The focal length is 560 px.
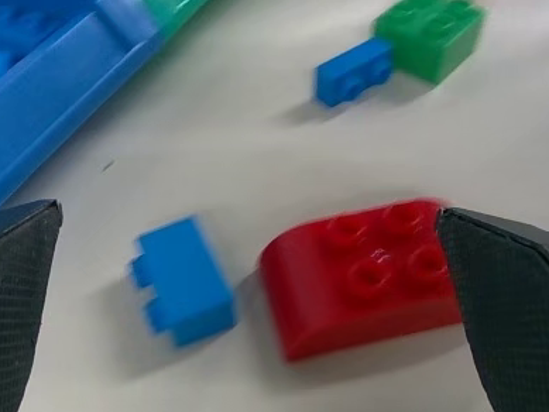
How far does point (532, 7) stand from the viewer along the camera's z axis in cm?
25.1

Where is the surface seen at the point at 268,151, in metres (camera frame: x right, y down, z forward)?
(-0.002, -0.020, 0.202)

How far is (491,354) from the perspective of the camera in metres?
0.09

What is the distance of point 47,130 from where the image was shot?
17.1 cm

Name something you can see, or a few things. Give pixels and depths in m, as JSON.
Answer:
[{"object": "large red block", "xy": [366, 273], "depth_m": 0.147}]

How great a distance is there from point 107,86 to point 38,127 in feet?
0.10

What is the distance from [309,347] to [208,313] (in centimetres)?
2.8

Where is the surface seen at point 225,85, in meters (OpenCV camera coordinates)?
(-0.021, -0.050, 0.229)

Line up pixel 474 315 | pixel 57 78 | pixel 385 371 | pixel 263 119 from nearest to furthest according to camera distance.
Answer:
pixel 474 315 < pixel 385 371 < pixel 57 78 < pixel 263 119

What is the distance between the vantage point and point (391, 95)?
0.722 feet

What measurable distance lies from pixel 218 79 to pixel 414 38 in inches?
3.11

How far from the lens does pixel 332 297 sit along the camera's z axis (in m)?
0.14

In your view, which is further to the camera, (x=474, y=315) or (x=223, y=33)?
(x=223, y=33)

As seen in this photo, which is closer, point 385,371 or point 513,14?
point 385,371

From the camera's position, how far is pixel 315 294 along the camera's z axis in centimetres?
14.7

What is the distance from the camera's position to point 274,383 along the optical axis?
144mm

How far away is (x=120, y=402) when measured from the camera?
14.2 cm

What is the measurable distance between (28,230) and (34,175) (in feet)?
0.43
